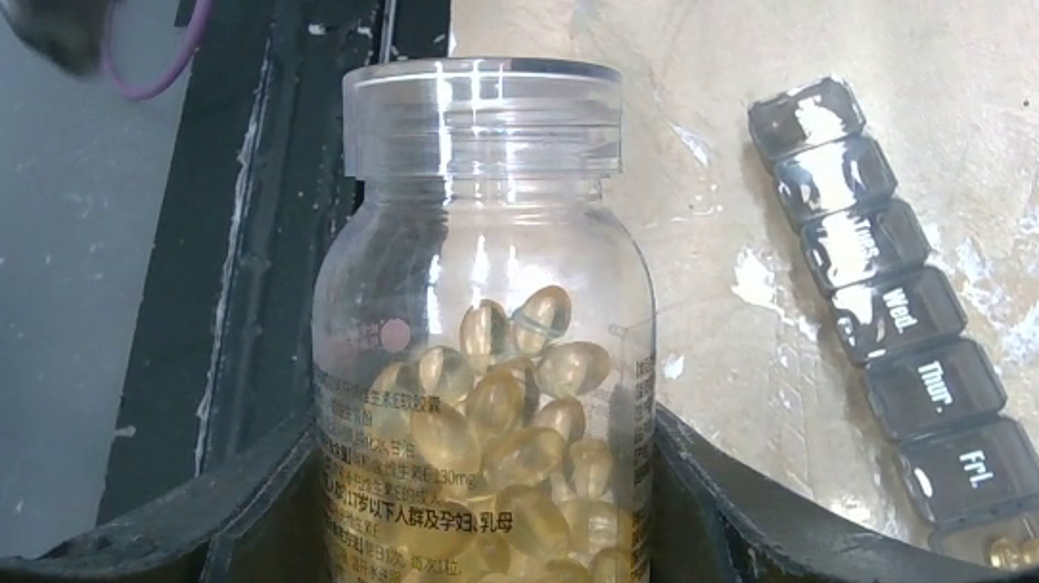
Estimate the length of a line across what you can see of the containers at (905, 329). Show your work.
Real span ≈ 4.2 cm
Edges: (848, 358), (960, 303)
Apparent span = √((960 − 848)² + (358 − 303)²) = 125 px
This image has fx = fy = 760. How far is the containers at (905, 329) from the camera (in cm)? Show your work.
Distance from the camera = focal length × real span / apparent span = 760 × 4.2 / 125 = 25.5 cm
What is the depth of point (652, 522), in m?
0.112
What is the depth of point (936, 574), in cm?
6.2
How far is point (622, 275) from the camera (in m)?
0.101
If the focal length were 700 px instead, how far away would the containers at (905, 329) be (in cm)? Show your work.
Distance from the camera = focal length × real span / apparent span = 700 × 4.2 / 125 = 23.5 cm
